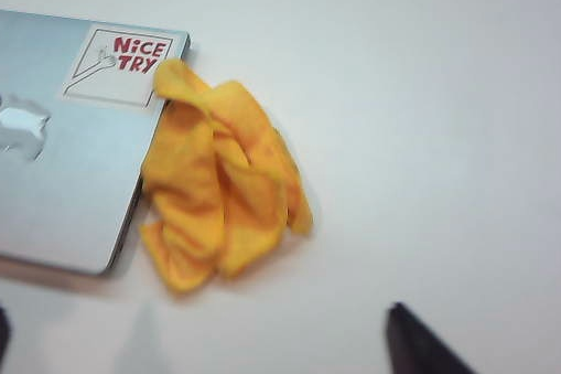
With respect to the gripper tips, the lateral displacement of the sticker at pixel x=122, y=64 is 10.8 cm left.
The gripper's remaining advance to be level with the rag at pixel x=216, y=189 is 22.0 cm.
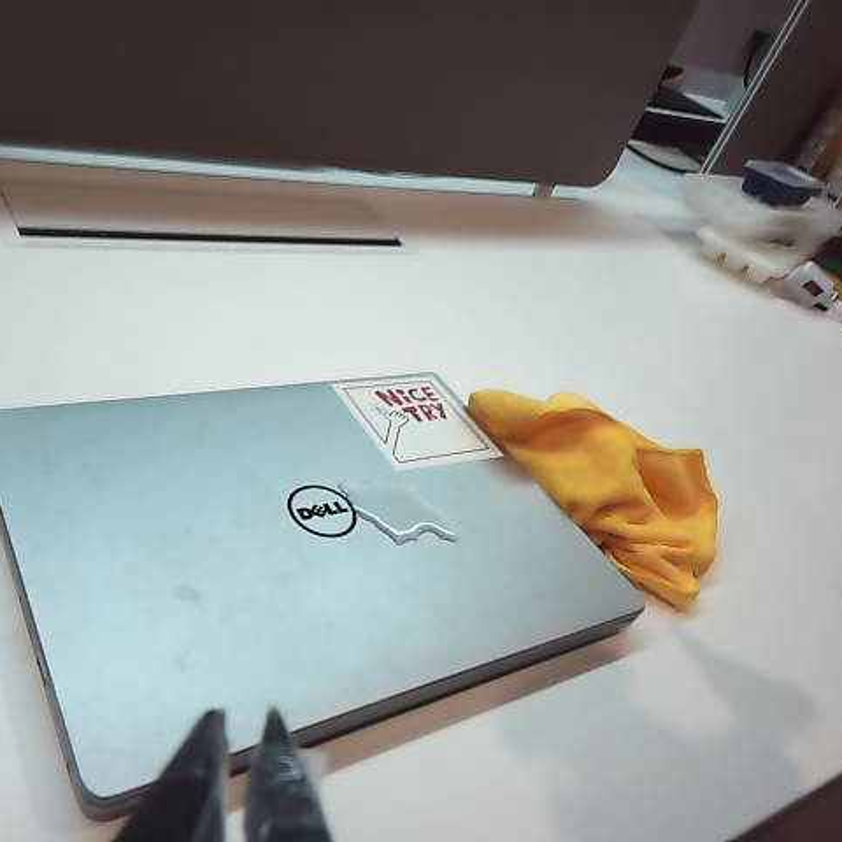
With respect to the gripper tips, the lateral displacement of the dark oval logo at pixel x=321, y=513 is 0.6 cm right.
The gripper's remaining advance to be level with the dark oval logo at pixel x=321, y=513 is 29.9 cm.
